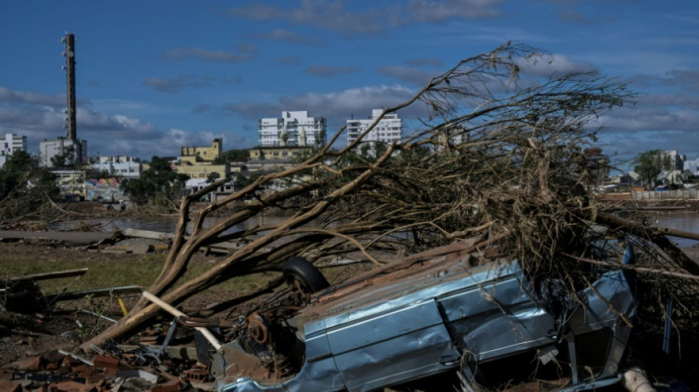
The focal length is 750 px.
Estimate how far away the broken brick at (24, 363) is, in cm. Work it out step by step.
Edges: (5, 366), (43, 359)
Real size ~ 36.0 cm
Size in pixels = sqrt((43 - 5)**2 + (366 - 359)**2) = 39 px
Distance = focal length * real size / size in pixels = 750 * 36.0 / 39 = 692.3 cm
